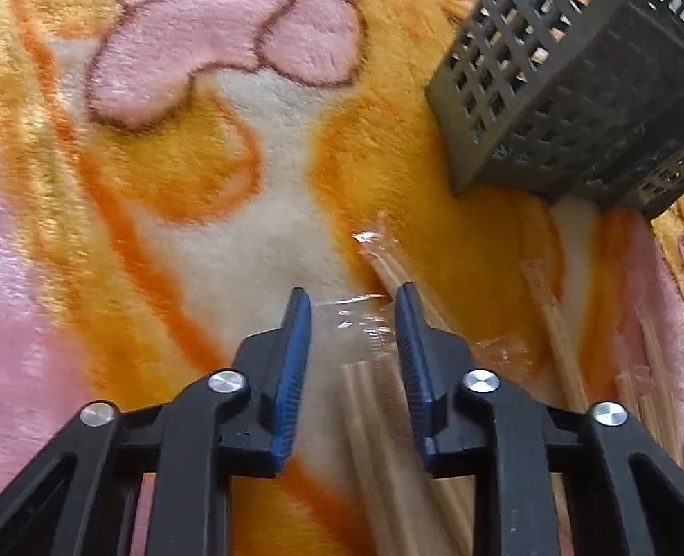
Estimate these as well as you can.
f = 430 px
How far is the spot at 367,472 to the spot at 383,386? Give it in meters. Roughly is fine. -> 0.03 m
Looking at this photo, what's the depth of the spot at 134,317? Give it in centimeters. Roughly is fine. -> 11 cm
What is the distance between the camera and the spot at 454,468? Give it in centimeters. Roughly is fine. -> 7 cm
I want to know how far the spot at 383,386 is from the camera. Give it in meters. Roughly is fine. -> 0.13 m
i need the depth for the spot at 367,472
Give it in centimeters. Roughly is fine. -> 12 cm
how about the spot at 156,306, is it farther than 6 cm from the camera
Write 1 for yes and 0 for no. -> 1
